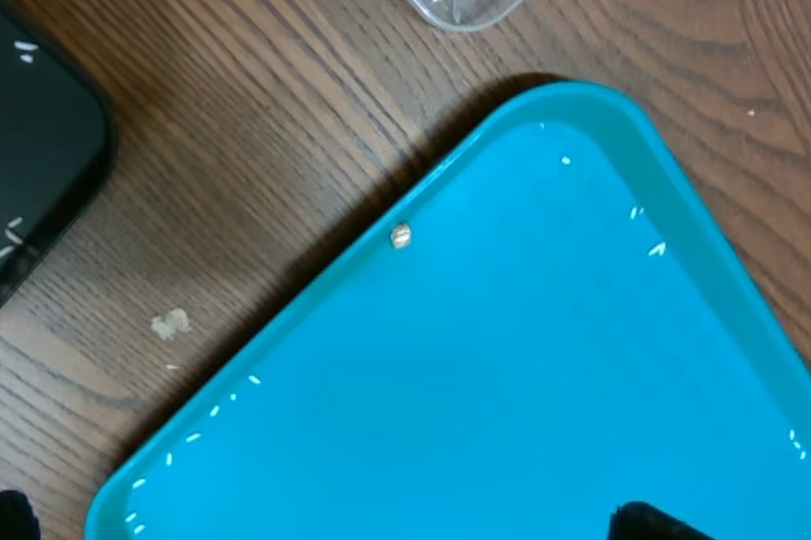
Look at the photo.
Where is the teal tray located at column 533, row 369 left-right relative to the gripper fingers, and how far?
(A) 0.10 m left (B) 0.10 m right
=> B
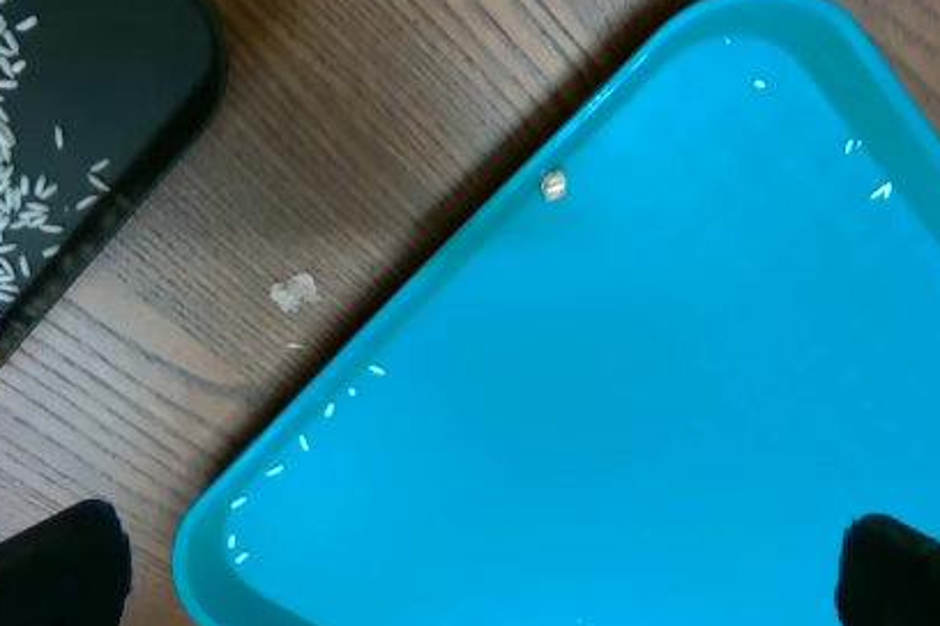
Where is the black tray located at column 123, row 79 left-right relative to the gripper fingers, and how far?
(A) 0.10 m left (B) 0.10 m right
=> A
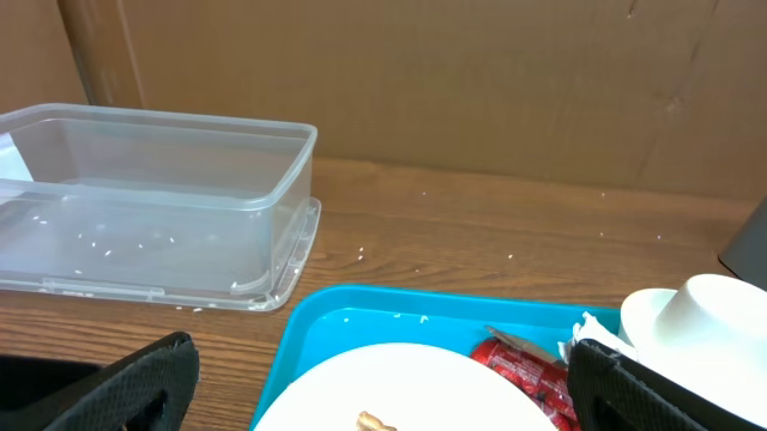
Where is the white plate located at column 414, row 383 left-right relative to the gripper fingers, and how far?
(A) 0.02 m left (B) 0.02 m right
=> B
